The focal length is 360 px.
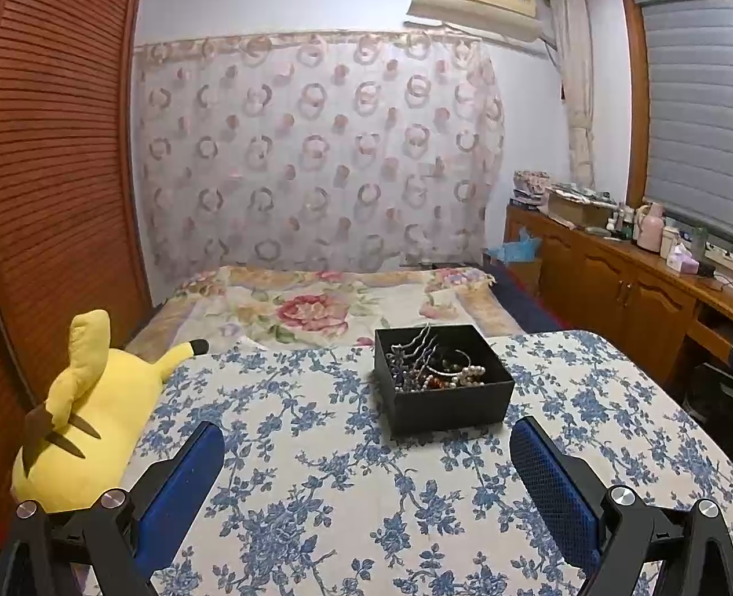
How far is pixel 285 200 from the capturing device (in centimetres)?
207.3

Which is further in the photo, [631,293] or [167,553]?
[631,293]

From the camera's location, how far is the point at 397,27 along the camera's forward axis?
1.751 meters

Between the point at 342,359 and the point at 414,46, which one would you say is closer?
the point at 342,359

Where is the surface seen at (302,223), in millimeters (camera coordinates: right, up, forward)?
(-392, 461, 2147)

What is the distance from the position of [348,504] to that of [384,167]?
2078mm

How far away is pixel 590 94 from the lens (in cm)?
167.9

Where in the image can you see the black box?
(441,386)

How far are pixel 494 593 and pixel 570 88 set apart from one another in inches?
99.53

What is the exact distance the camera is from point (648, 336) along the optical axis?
116.4 centimetres

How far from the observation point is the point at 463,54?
1.843 meters

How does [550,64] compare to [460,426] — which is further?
[550,64]

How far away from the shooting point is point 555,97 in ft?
6.609

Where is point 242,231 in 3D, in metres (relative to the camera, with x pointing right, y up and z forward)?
(-0.766, 0.422, 2.095)

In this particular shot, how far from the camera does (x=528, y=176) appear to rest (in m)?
2.153

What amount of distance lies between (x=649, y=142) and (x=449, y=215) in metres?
1.415

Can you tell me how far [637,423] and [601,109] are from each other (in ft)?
7.355

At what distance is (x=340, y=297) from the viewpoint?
136.2cm
